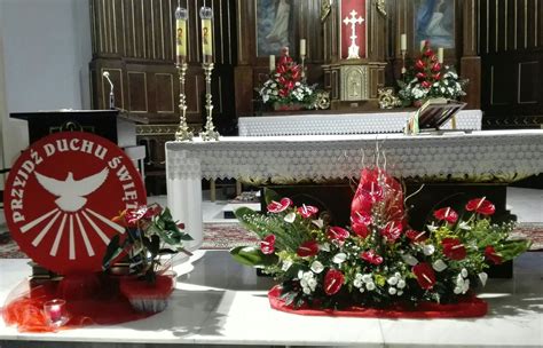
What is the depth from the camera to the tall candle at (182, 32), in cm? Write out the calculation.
Edge pixels: (181, 7), (181, 65)
Actual span across the view ≈ 36.7 cm
Apparent span = 65 − 7 = 58 px
Focal length ≈ 550 px
Distance = focal length × actual span ÷ apparent span = 550 × 36.7 ÷ 58 = 348.0 cm
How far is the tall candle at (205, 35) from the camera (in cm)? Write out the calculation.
Edge pixels: (206, 6), (206, 64)
Actual span across the view ≈ 37.3 cm
Apparent span = 64 − 6 = 58 px
Distance = focal length × actual span ÷ apparent span = 550 × 37.3 ÷ 58 = 353.7 cm
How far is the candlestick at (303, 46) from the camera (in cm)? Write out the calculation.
Edge pixels: (303, 38), (303, 56)
Actual span across the view ≈ 24.9 cm
Apparent span = 56 − 38 = 18 px
Distance = focal length × actual span ÷ apparent span = 550 × 24.9 ÷ 18 = 760.8 cm
